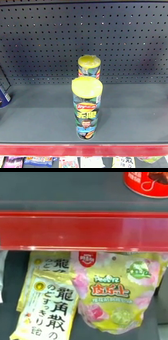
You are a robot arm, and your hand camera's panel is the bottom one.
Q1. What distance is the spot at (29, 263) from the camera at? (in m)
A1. Approximately 0.707 meters

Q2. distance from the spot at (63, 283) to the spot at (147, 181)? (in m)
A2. Approximately 0.452 meters

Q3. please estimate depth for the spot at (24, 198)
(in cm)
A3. Approximately 25.4 centimeters

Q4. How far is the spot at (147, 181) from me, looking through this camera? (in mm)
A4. Approximately 241 millimeters

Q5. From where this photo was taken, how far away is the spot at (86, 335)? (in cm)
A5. Approximately 60.2 centimeters

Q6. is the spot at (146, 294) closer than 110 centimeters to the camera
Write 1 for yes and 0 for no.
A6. 1

